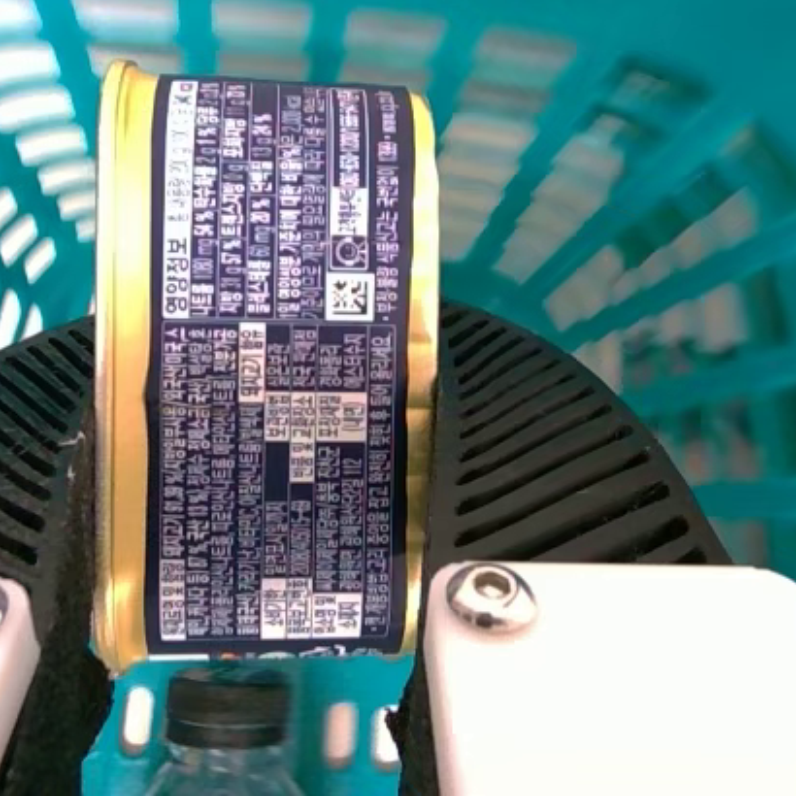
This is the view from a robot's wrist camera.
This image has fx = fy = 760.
how long is the thing, the can
Answer:
Approximately 82 millimeters
How much jaw opening does the can require?
Answer:
Approximately 47 millimeters
Which one is closer to the lens, the bottle or the can, in this image?
Answer:
The can
What is the direct line distance between the can at [270, 233] and the bottle at [232, 707]?
Answer:
Approximately 177 millimeters
